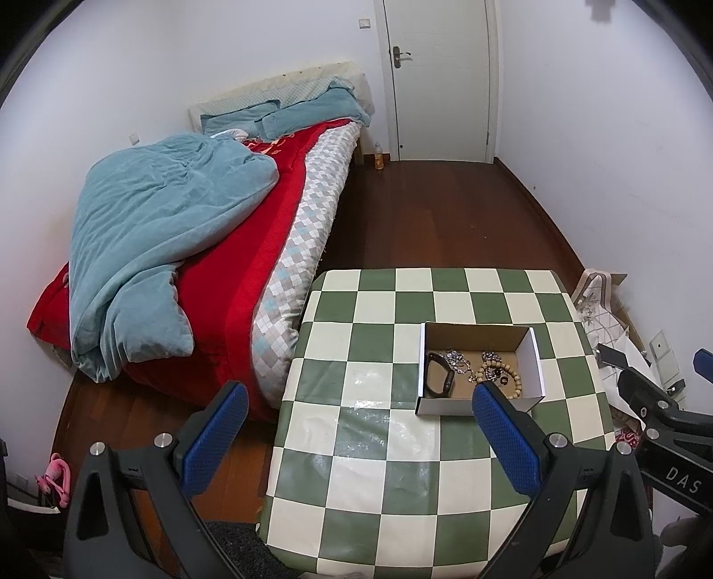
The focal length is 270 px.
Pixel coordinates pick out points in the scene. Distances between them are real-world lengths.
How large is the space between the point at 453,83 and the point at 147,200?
2229mm

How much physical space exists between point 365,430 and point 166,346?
1.296ft

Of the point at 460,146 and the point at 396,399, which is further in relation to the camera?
the point at 460,146

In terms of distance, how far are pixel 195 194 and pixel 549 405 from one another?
3.284 ft

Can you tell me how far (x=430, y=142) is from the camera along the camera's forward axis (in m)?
2.02

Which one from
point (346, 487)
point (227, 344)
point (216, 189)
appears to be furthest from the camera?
point (216, 189)

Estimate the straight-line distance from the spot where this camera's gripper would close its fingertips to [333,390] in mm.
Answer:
312

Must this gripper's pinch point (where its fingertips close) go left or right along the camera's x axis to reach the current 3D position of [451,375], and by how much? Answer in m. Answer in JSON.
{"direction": "right", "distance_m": 0.137}

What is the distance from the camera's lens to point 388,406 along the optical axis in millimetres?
393

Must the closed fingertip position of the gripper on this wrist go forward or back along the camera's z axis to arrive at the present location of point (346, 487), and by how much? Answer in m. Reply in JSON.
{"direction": "forward", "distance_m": 0.185}

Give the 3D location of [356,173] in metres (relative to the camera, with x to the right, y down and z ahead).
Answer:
(-0.020, -1.049, 2.064)

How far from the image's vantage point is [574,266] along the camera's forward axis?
110.3 cm

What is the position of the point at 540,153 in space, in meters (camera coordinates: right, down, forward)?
(1.154, -0.946, 1.260)

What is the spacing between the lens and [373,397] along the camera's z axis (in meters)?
0.41

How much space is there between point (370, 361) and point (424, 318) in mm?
132

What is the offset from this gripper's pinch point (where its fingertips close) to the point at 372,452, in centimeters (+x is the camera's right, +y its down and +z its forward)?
(2.0, 18.0, 21.8)

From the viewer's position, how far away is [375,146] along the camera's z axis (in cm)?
209.7

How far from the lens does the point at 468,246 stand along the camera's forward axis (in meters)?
1.32

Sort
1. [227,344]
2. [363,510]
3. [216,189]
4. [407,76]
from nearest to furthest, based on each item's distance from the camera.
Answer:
[363,510] < [227,344] < [216,189] < [407,76]

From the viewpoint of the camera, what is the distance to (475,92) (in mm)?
1585

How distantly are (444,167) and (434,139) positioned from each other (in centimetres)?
28.0

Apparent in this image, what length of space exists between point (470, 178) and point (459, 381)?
196.8 centimetres

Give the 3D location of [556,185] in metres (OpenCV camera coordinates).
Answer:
(1.147, -0.680, 1.171)

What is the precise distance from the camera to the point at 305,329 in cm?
50.8

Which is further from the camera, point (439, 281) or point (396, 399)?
point (439, 281)

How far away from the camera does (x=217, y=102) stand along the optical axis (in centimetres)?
168.9
